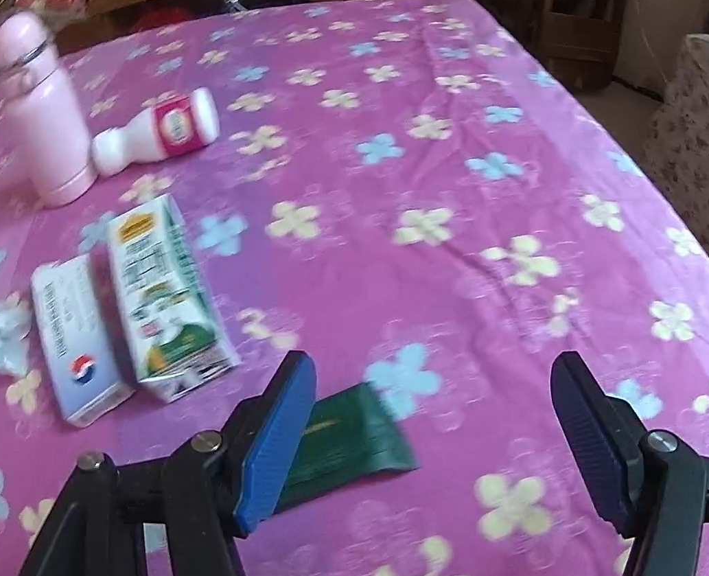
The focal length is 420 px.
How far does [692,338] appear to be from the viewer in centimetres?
21.4

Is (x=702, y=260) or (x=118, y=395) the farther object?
(x=702, y=260)

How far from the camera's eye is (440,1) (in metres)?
0.567

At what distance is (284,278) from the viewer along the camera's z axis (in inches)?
10.02

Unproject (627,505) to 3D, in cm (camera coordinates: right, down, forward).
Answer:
(4.8, 4.2, 5.8)

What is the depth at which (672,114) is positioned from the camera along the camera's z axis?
70.5 centimetres

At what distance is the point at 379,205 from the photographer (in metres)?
0.288

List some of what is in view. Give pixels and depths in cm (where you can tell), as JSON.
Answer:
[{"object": "bench", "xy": [363, 163], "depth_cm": 31.6}, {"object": "flat dark green packet", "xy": [356, 441], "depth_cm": 18.4}, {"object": "crumpled wrapper", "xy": [3, 331]}, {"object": "pink flask", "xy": [51, 119]}]

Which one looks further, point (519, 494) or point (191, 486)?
point (519, 494)

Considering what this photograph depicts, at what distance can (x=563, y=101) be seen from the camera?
385mm

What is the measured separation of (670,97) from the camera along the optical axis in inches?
27.26

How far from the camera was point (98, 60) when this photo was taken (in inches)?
19.43

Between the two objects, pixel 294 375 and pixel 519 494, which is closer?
pixel 294 375

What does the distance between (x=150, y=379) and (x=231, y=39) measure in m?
0.489

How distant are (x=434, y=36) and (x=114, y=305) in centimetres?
48.8

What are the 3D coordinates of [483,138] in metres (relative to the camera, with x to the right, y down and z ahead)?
(0.110, -0.130, 0.337)

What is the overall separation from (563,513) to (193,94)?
376mm

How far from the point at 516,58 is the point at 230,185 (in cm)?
39.3
